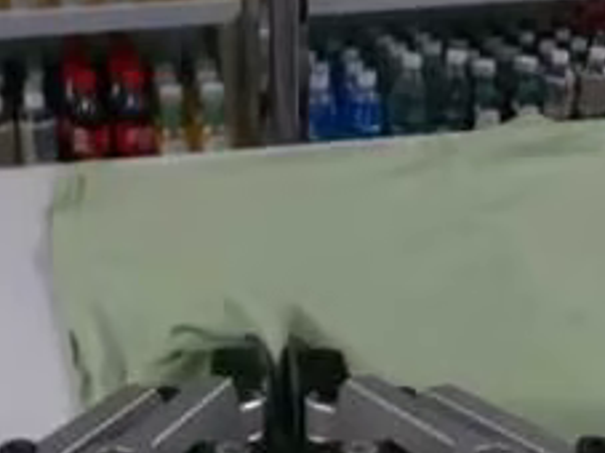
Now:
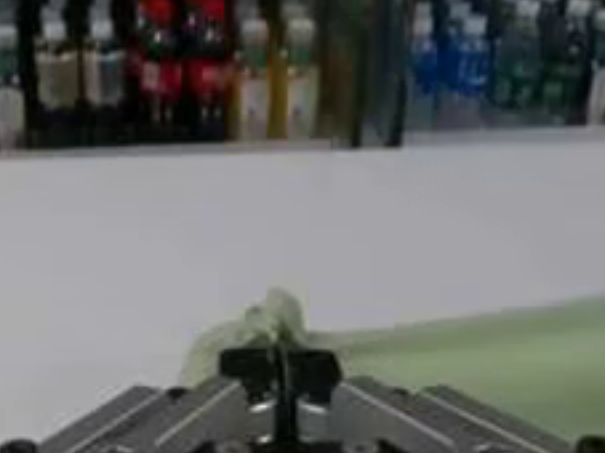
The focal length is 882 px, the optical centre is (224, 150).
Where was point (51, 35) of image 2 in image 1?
out of view
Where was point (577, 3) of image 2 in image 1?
[454, 55]
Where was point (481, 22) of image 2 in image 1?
[371, 76]
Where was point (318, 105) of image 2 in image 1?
hidden
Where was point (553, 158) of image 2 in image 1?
[343, 150]
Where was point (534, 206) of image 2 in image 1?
[319, 180]
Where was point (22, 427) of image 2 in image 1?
out of view
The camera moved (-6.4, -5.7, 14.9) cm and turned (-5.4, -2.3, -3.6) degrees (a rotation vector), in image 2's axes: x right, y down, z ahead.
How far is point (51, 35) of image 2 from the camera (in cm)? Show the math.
In image 1: out of view, so can't triangulate
Depth ~ 125.1 cm
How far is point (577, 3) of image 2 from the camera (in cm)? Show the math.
In image 1: (454, 55)
Lens distortion: small
Without the rotation = (454, 55) rotated by (5.4, 2.3, 3.6) degrees = (504, -16)
Shift in x = 504 - 577 = -73 px
Pixels from centre = 504 - 224 = 280 px
Depth = (focal length * move right - pixels from centre * move ahead) / shift = (882 * (-6.4) - 280 * 14.9) / (-73) = (-5644.8 - 4172) / (-73) = -9816.8 / (-73) = 134.5 cm
